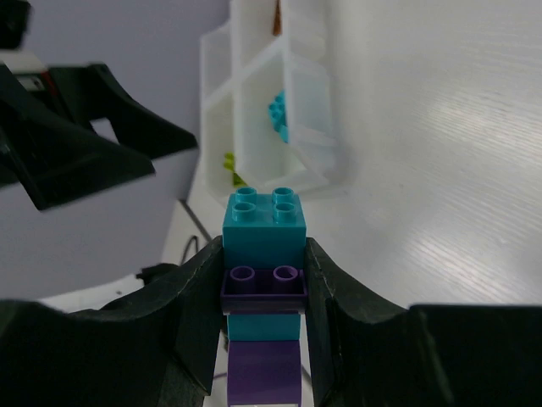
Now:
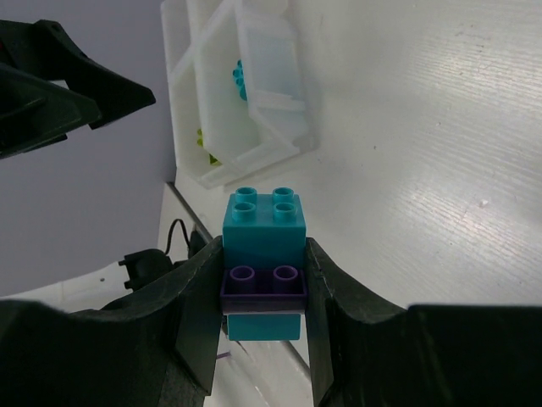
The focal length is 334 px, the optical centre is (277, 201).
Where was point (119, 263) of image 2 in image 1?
[137, 276]
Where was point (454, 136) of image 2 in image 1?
[476, 182]
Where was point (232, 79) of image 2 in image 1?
[268, 112]
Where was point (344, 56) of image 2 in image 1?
[377, 103]
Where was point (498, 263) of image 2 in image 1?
[512, 296]
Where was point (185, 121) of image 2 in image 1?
[214, 145]
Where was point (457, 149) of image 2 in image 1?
[479, 194]
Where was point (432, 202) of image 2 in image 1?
[453, 238]
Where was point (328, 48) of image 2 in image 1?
[362, 95]
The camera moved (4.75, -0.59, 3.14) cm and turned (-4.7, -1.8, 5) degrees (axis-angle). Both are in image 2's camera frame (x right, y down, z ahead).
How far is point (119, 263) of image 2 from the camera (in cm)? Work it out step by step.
Same point in image 1: (137, 276)
Lens distortion: small
Corrected for the turn = (137, 276) rotated by (4.7, 1.8, -5) degrees = (157, 258)
Parallax in x = 157 − 119 = 38 px
Pixels from centre = 157 − 277 = -120 px
Depth = (focal length × move right − pixels from centre × move ahead) ÷ parallax = (334 × 4.75 − (-120) × 3.14) ÷ 38 = (1586.5 − (-376.8)) ÷ 38 = 1963.3 ÷ 38 = 51.7 cm
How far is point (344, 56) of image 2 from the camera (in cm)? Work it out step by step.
Same point in image 1: (377, 103)
Lens distortion: small
Corrected for the turn = (377, 103) rotated by (4.7, 1.8, -5) degrees = (381, 62)
Parallax in x = 381 − 344 = 37 px
Pixels from centre = 381 − 277 = 104 px
Depth = (focal length × move right − pixels from centre × move ahead) ÷ parallax = (334 × 4.75 − 104 × 3.14) ÷ 37 = (1586.5 − 326.56) ÷ 37 = 1259.94 ÷ 37 = 34.1 cm
